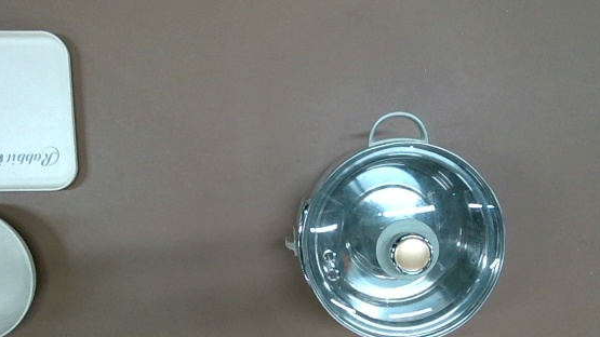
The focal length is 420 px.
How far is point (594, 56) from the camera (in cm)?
61.2
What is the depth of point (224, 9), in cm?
58.9
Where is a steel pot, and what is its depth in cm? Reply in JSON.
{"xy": [398, 244], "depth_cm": 44.5}
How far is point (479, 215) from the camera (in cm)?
51.6
